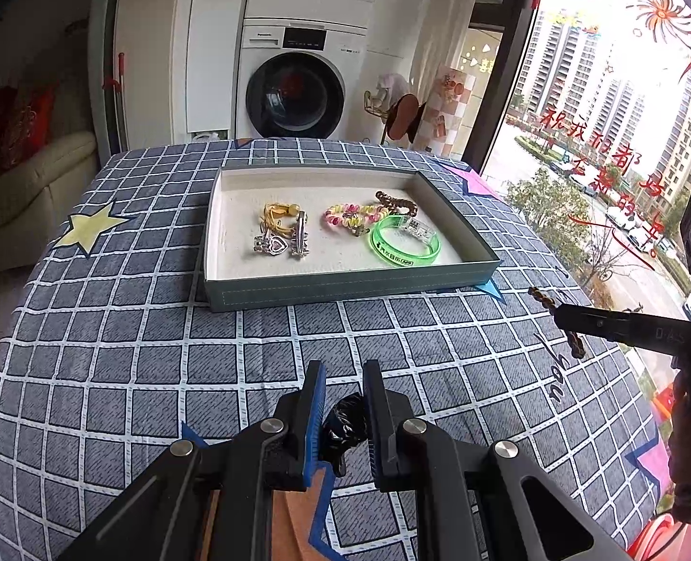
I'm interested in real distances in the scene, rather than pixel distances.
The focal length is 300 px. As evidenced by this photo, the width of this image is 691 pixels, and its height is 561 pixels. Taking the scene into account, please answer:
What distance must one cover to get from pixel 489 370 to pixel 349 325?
131 mm

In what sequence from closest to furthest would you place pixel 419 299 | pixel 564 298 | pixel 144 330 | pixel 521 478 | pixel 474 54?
pixel 521 478, pixel 144 330, pixel 419 299, pixel 564 298, pixel 474 54

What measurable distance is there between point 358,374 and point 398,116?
131.3cm

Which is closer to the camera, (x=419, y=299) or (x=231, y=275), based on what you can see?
(x=231, y=275)

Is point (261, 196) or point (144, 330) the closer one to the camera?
point (144, 330)

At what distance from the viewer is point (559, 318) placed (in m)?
0.17

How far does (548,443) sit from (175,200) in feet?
1.62

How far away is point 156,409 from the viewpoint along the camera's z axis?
0.16 metres

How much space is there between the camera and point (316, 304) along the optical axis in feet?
0.83

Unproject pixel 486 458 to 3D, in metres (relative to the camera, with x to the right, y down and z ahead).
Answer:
(0.040, 0.050, 0.065)

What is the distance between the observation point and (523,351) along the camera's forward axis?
252 millimetres

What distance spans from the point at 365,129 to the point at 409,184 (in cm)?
122.5

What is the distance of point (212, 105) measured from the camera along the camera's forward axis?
3.918ft

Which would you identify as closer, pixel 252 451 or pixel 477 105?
pixel 252 451

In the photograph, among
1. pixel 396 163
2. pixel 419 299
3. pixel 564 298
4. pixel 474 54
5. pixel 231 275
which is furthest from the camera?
pixel 474 54

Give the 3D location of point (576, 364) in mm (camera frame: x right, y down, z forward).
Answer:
(260, 91, 249)

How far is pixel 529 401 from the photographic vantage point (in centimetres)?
21.3

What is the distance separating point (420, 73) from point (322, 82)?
1.777 ft

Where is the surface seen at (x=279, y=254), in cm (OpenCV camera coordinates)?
(-6.5, -2.6, 28.4)

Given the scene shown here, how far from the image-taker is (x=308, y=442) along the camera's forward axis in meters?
0.07

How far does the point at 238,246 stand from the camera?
285mm

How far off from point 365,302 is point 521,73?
53.20 inches

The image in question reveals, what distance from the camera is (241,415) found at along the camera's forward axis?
0.17 meters
